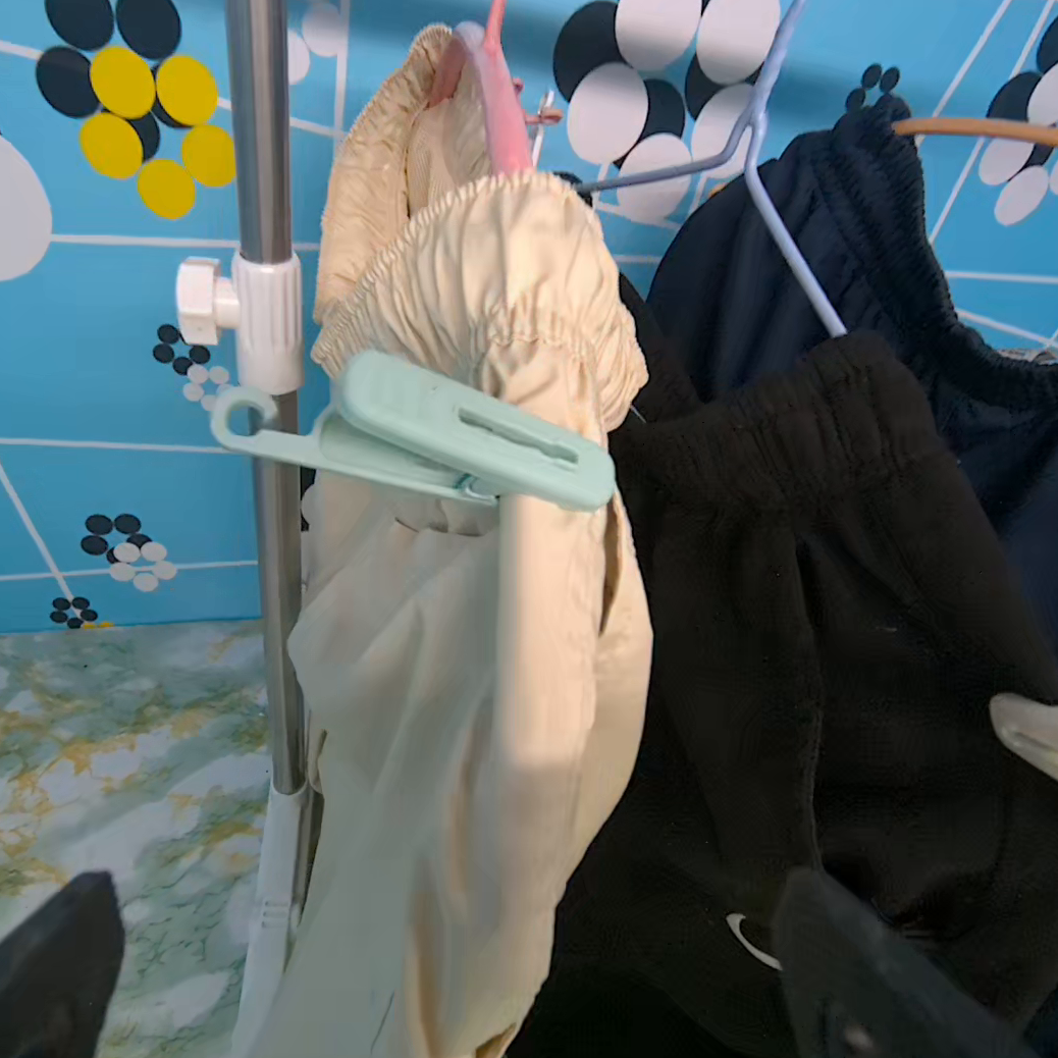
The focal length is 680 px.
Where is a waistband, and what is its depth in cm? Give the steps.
Pixel: (827, 423)
Edges: (767, 375), (786, 507)
Size in pixels = sqrt((786 - 767)**2 + (507 - 375)**2) = 133 px
Real size ~ 4.1 cm
Depth = focal length * real size / size in pixels = 680 * 4.1 / 133 = 21.0 cm
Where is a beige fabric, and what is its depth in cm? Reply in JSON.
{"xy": [535, 707], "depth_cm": 14.0}
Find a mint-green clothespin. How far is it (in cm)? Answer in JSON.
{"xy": [413, 432], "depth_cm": 13.1}
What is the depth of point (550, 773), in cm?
13.9
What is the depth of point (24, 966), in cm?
7.7
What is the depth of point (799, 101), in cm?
47.0
